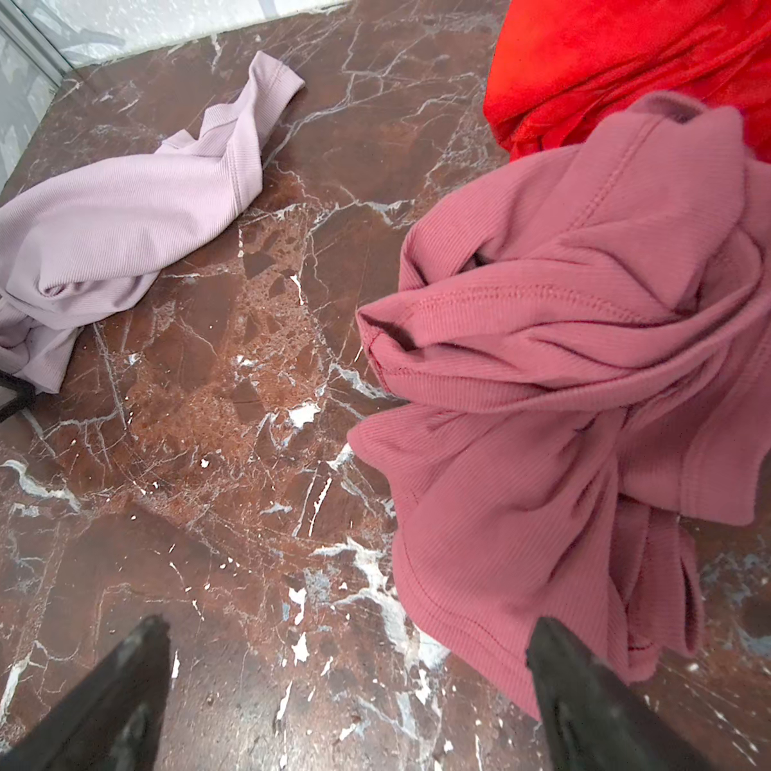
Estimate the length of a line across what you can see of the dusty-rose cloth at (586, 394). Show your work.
Physical span ≈ 23.5 cm
Opposite edges: (488, 679), (690, 97)
Span in pixels = √((690 − 488)² + (679 − 97)²) = 616 px
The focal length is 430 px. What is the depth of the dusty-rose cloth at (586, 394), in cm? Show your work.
Distance from the camera = focal length × physical span / span in pixels = 430 × 23.5 / 616 = 16.4 cm
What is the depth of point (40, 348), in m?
0.378
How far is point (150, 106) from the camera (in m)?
0.489
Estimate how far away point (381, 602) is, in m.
0.224
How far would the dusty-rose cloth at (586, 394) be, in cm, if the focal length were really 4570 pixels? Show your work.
Distance from the camera = focal length × physical span / span in pixels = 4570 × 23.5 / 616 = 174.3 cm
